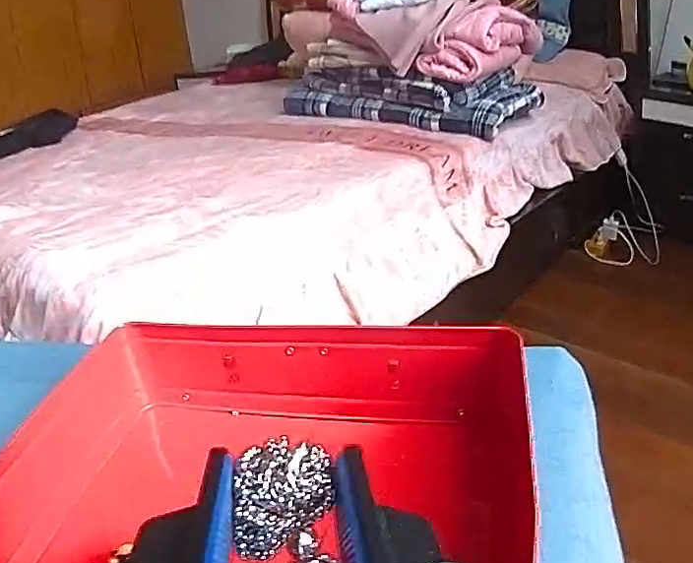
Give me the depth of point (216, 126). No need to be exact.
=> 1.5 m
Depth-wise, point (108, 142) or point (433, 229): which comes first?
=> point (433, 229)
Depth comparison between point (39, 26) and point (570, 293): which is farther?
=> point (39, 26)
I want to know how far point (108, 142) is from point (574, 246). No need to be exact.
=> 1.4 m
